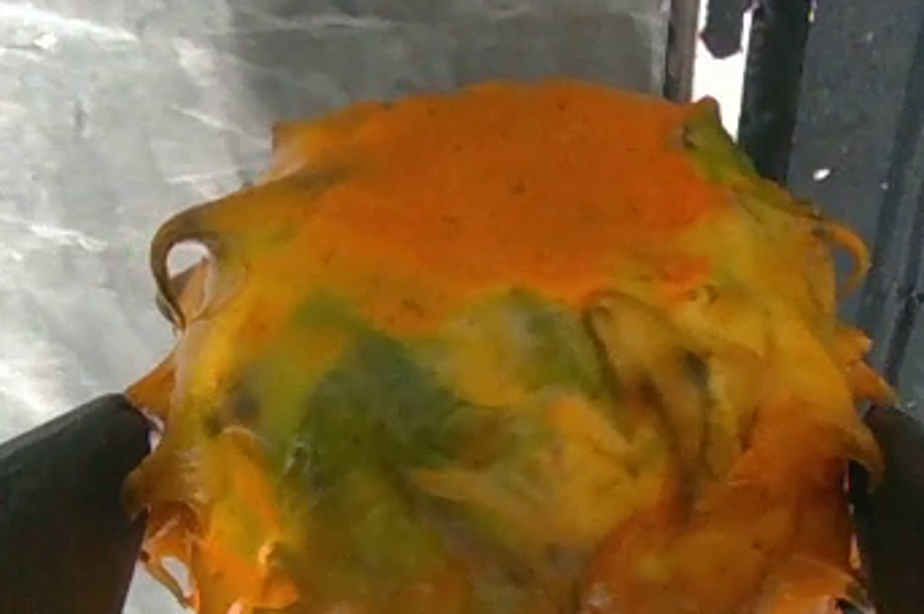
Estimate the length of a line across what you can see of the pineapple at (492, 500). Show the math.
Actual span ~ 7.9 cm
Endpoints: (133, 491), (852, 511)
Span in the image = sqrt((852 - 133)**2 + (511 - 491)**2) = 719 px
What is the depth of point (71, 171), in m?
0.18
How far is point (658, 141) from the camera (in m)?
0.13
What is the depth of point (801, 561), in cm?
12.4
